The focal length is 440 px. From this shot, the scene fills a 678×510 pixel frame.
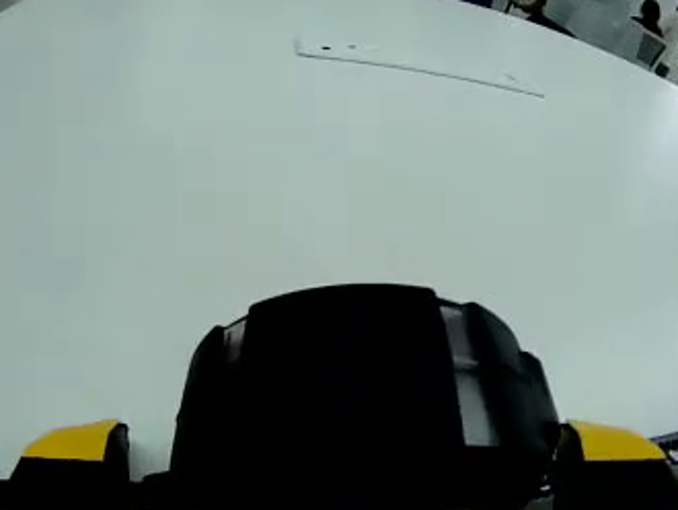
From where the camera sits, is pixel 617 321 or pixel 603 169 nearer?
pixel 617 321

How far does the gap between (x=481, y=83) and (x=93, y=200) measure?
409 mm

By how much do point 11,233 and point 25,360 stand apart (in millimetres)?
77

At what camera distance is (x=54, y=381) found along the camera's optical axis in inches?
5.10

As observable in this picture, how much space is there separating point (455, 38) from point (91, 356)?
24.50 inches

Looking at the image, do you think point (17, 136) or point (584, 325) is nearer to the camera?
point (584, 325)

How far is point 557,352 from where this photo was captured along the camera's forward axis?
0.18 m

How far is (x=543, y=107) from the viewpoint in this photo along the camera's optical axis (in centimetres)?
43.3

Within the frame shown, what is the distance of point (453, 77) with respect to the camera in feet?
1.41

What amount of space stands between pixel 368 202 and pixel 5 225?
0.650 ft

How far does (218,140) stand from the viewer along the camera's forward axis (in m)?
0.26

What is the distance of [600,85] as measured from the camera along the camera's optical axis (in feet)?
2.04

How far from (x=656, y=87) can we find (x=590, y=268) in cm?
104.5

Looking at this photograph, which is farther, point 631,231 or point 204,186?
point 631,231

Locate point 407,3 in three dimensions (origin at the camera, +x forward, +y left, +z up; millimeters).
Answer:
(715, -125, 474)

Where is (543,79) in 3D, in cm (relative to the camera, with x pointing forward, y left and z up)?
(52.4, -28.4, 24.5)

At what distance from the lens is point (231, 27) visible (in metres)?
0.43

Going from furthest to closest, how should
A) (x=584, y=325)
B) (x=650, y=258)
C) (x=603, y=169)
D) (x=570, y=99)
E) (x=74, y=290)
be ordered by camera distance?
(x=570, y=99), (x=603, y=169), (x=650, y=258), (x=584, y=325), (x=74, y=290)

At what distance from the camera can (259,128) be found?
10.76 inches

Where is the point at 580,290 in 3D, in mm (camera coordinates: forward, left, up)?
(217, -135, -22)

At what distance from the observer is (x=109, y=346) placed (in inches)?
5.75

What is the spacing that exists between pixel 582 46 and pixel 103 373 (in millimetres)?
1252

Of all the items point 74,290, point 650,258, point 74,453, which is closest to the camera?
point 74,453
